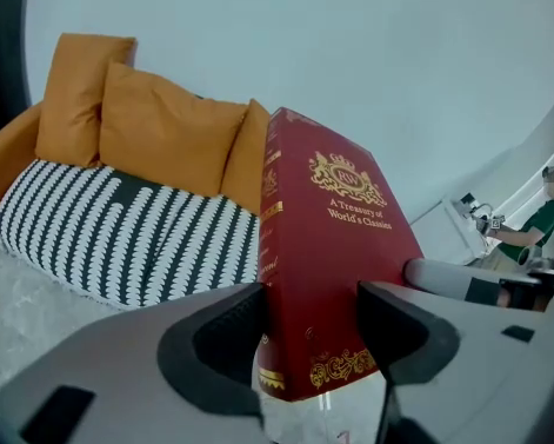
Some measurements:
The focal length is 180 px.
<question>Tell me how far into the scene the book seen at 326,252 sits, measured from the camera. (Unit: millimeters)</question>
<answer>about 105 millimeters</answer>
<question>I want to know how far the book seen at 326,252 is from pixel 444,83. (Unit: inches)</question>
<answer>about 38.1 inches</answer>
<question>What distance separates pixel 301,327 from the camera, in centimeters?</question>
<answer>about 8.2 centimeters</answer>
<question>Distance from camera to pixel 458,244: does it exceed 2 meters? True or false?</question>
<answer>false</answer>
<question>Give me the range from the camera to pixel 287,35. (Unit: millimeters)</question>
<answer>about 399 millimeters</answer>
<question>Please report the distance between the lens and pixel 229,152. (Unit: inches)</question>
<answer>about 23.6 inches</answer>
